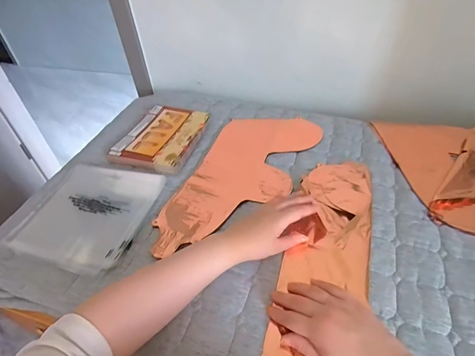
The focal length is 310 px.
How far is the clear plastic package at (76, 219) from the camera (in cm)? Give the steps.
Edges: (7, 246), (165, 177)
Physical size ~ 31.5 cm
Apparent size = sqrt((165 - 7)**2 + (246 - 177)**2) = 172 px
Distance from the camera = focal length * physical size / apparent size = 310 * 31.5 / 172 = 56.8 cm
